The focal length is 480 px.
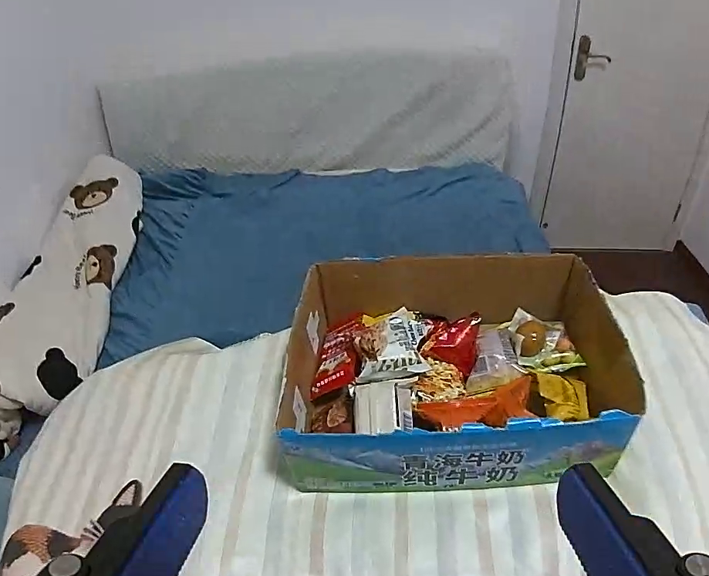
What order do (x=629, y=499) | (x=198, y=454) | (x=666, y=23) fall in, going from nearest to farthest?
(x=629, y=499), (x=198, y=454), (x=666, y=23)

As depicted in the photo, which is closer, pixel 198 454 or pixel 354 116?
pixel 198 454

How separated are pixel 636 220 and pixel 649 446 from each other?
77.06 inches

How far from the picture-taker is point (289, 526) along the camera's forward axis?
409 millimetres

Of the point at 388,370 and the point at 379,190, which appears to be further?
the point at 379,190

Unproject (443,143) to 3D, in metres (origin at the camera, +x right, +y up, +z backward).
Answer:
(0.322, 0.541, -1.680)

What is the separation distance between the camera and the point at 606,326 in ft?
1.505

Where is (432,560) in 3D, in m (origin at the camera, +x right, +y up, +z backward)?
(0.069, -0.246, -0.374)

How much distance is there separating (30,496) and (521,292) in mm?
663

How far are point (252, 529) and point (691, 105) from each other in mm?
2243

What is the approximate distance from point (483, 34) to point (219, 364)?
1521 millimetres

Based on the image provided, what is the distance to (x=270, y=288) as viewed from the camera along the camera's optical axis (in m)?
1.219

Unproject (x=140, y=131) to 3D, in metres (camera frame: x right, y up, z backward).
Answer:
(-0.812, 0.605, -1.601)

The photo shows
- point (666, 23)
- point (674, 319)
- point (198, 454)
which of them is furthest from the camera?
point (666, 23)

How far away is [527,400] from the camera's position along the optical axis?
1.573ft

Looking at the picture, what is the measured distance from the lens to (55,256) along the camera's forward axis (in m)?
1.168

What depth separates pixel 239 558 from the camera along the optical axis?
0.381m

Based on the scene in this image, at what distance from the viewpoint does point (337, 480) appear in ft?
1.381

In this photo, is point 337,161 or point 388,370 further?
point 337,161

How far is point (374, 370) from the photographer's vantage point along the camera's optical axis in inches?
19.25

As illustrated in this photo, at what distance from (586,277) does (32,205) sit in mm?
1415

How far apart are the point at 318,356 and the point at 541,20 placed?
1566mm

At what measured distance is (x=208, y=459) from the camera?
0.457 meters
